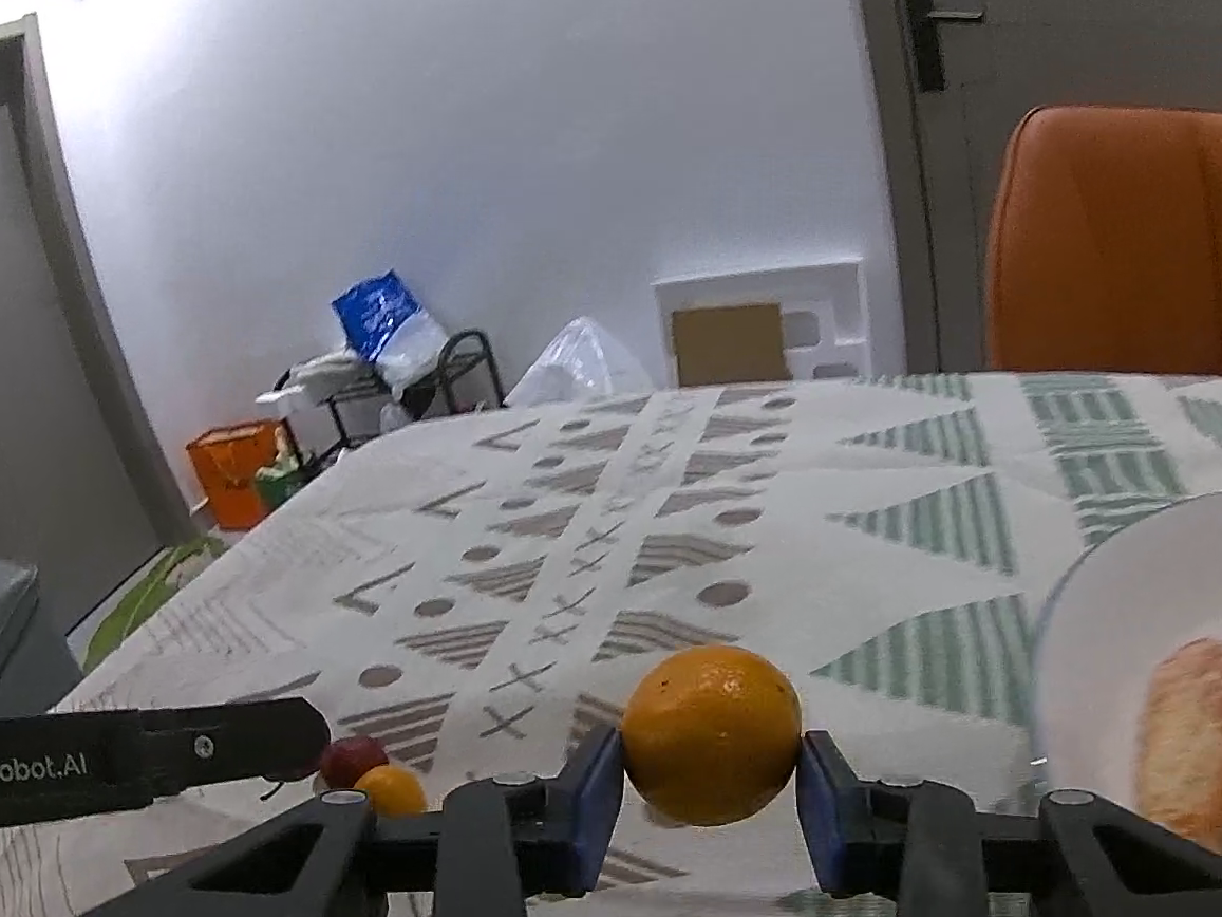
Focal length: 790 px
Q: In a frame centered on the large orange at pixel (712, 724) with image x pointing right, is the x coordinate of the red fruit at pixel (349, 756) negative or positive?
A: Negative.
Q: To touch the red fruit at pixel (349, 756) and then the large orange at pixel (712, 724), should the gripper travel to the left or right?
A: Right.
